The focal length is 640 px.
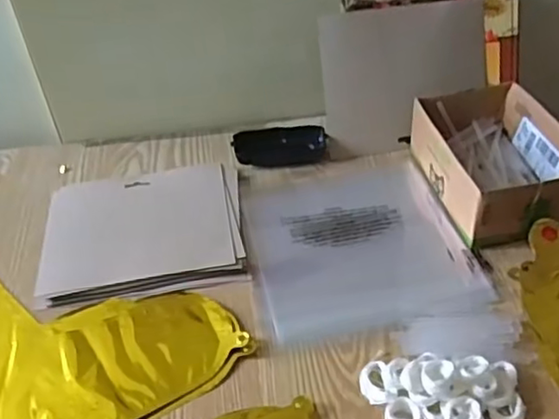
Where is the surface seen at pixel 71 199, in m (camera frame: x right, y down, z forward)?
(-0.242, -0.012, 0.743)

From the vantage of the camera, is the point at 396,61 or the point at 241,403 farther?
the point at 396,61

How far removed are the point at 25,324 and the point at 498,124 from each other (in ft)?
1.832

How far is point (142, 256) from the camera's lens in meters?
0.659

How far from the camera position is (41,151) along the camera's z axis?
0.831 meters

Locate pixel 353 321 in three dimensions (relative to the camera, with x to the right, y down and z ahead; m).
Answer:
(0.067, 0.101, 0.571)

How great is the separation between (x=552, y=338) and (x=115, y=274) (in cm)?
41.4

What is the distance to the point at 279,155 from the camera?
782mm

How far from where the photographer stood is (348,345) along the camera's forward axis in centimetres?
54.8

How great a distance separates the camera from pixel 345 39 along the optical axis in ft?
2.466

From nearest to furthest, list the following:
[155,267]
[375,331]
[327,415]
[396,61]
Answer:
1. [327,415]
2. [375,331]
3. [155,267]
4. [396,61]

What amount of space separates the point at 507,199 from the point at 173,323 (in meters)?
0.338

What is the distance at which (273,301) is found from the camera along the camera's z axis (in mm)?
595

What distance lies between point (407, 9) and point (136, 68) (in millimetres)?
334

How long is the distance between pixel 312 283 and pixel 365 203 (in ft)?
0.443

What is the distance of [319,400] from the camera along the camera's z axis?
507 millimetres

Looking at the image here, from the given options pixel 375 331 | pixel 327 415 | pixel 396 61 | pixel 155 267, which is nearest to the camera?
pixel 327 415

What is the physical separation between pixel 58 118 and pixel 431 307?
532 mm

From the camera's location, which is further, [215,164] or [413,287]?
[215,164]

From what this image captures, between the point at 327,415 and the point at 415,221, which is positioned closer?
the point at 327,415

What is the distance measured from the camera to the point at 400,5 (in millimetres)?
751

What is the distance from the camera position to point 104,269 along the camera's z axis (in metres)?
0.647

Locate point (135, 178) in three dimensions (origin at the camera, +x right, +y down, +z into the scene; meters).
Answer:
(-0.173, -0.037, 0.766)
